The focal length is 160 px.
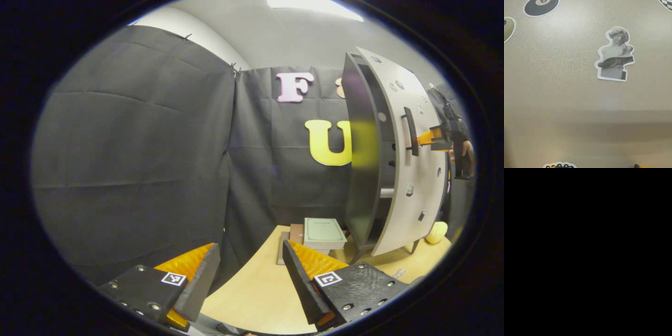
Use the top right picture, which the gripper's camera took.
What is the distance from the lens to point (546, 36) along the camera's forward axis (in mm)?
145

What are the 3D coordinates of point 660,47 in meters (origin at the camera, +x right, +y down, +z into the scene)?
(0.071, -0.044, 0.138)

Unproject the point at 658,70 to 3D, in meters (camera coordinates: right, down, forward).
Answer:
(0.067, -0.016, 0.134)

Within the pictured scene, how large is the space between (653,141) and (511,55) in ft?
0.564

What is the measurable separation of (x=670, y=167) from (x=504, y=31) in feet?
0.823

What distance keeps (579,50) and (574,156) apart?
113 mm

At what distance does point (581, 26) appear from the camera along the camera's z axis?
0.145 meters

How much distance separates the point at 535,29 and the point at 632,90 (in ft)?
0.397

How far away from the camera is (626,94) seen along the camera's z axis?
13.2 cm

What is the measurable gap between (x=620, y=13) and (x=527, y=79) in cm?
12.2

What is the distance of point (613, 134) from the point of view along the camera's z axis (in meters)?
0.127

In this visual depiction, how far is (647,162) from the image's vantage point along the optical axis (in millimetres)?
121

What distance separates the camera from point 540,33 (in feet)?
0.478

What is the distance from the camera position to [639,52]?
0.138m

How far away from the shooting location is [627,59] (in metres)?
0.137

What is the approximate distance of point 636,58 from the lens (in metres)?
0.137

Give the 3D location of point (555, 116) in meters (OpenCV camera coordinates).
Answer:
(-0.030, 0.032, 0.131)

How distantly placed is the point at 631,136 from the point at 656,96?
0.160ft
